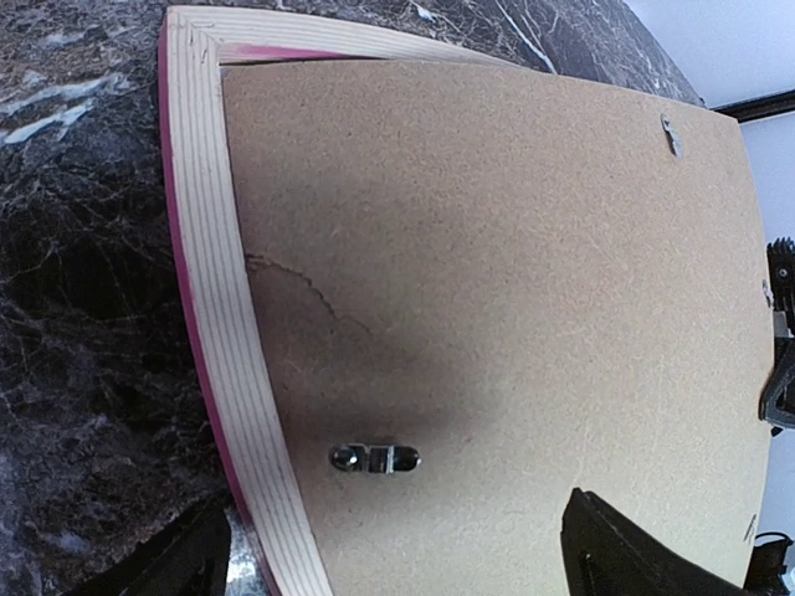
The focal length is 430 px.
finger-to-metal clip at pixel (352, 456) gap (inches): 1.0
